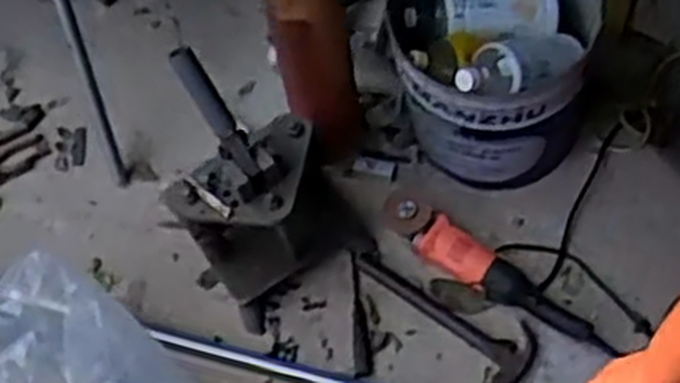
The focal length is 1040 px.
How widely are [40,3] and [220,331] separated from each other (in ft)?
2.301

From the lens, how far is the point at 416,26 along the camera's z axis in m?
1.524

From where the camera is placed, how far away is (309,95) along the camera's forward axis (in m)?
1.563

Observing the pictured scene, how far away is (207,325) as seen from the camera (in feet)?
5.216

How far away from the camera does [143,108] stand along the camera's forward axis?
185.6cm

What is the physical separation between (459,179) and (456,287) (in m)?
0.195

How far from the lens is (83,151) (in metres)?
1.756

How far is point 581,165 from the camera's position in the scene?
162.6 cm

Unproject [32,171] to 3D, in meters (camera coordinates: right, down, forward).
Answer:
(-0.497, -0.033, 1.740)

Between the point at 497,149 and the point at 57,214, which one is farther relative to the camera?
the point at 57,214

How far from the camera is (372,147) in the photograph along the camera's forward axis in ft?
5.533

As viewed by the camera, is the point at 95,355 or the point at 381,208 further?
the point at 381,208

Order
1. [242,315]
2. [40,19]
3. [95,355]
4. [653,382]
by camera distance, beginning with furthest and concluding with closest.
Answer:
[40,19] → [242,315] → [95,355] → [653,382]

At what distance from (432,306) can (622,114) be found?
43.8cm

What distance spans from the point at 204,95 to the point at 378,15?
46.9 cm

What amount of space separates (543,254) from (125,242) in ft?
2.148

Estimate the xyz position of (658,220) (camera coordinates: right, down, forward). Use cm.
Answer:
(48.4, 4.5, 155.0)

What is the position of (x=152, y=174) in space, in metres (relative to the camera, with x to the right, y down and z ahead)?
(-0.303, -0.028, 1.727)

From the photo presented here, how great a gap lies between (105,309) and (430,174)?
0.559 metres

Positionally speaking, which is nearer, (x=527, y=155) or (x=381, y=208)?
(x=527, y=155)

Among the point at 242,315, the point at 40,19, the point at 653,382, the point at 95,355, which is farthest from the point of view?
the point at 40,19

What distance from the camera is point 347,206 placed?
166.9 centimetres

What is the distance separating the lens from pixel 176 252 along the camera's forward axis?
5.473 feet
